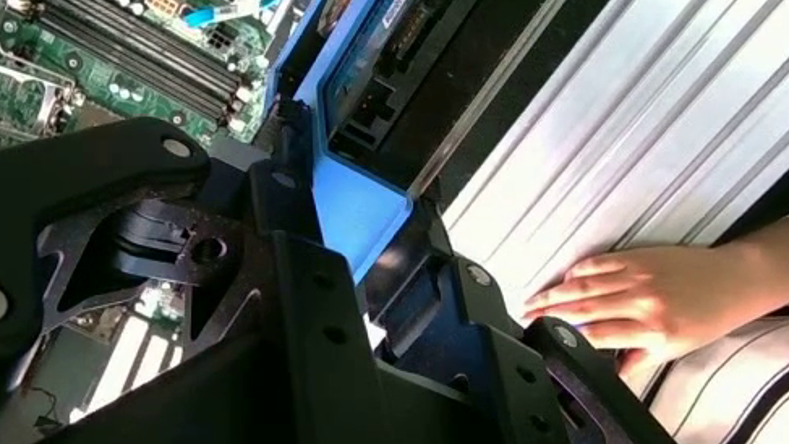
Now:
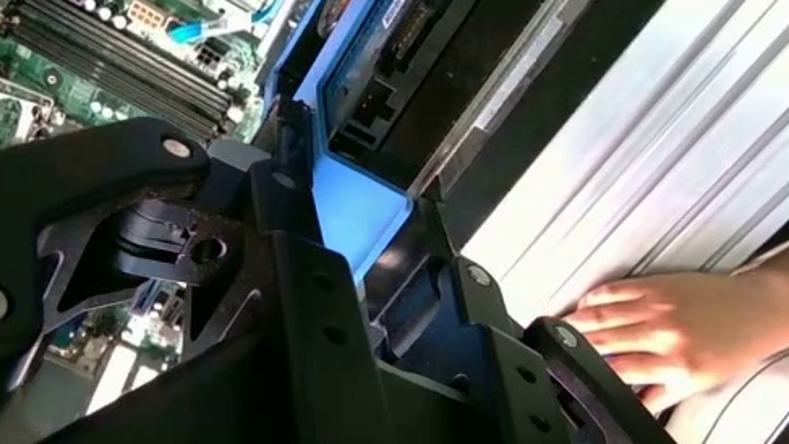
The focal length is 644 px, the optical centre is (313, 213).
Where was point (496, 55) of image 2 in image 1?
moved
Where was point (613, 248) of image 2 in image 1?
[597, 224]
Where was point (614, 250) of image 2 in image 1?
[598, 225]
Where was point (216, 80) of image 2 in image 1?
[226, 63]
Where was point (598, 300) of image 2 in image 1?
[583, 272]
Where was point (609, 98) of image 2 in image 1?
[592, 80]
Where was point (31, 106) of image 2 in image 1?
[53, 87]
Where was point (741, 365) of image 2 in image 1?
[717, 331]
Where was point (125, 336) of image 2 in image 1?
[138, 307]
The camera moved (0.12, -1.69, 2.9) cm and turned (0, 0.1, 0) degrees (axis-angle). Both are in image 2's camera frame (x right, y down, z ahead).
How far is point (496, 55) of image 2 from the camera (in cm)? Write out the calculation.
In image 1: it moved, so can't triangulate
Estimated depth ≈ 13.2 cm
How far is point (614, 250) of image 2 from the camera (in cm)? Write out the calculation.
In image 1: (598, 225)
Lens distortion: small
Without the rotation = (598, 225) rotated by (0, -0.1, 0) degrees = (597, 225)
Parallax in y = 225 − 250 = -25 px
Pixels from centre = 225 − 213 = 12 px
Depth = (focal length × move down − pixels from centre × move ahead) ÷ parallax = (644 × (-1.69) − 12 × 2.9) ÷ (-25) = (-1088.36 − 34.8) ÷ (-25) = -1123.16 ÷ (-25) = 44.9 cm
